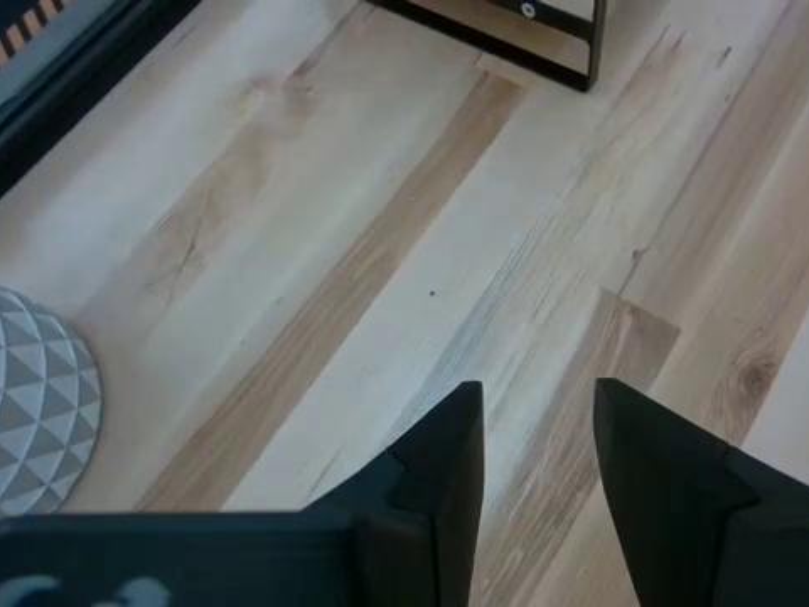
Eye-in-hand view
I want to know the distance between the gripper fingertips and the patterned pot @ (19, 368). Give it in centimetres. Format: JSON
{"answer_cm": 22.5}
